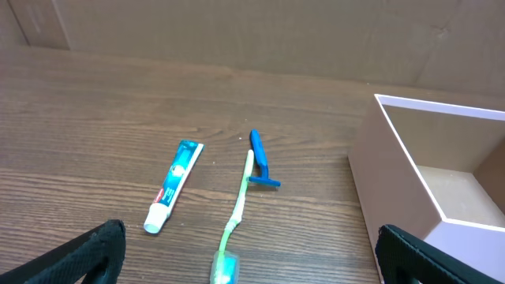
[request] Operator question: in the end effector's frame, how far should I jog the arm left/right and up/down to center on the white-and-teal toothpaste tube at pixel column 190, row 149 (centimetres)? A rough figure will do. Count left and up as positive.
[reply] 8, -9
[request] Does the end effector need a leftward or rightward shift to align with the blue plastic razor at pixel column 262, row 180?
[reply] right
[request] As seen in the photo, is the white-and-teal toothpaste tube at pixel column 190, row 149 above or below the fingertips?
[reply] above
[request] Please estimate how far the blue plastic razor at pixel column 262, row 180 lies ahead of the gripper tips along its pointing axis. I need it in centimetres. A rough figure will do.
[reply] 19
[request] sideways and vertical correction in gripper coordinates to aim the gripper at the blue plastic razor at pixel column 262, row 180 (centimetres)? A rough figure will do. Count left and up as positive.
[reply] -1, -11
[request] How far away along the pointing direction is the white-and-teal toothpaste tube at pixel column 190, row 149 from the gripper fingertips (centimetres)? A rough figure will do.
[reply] 23
